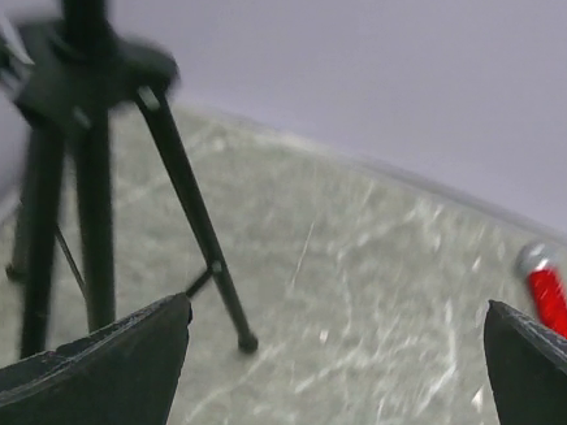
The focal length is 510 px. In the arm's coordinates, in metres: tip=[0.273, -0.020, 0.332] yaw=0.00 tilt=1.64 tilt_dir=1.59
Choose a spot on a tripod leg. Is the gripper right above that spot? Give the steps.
Tripod leg: pixel (92, 168)
Going straight down, the gripper lands: below the picture
Offset right in the picture: about -0.103 m
Offset up in the picture: about 0.103 m
Picture right, in the arm's axes = (cos(yaw), sin(yaw)) = (cos(0.00), sin(0.00)) = (1.000, 0.000)
Picture up, in the arm's axes = (-sin(yaw), cos(yaw)) = (0.000, 1.000)
Move = offset right * picture right + offset up * picture up = -0.103 * (1.000, 0.000) + 0.103 * (0.000, 1.000) = (-0.103, 0.103) m
Target = tip + move = (0.273, -0.020) + (-0.103, 0.103) = (0.170, 0.083) m
Distance to move = sqrt((-0.103)^2 + 0.103^2) = 0.146 m
Lined up (within 0.02 m)? 0.146 >= 0.02, so no
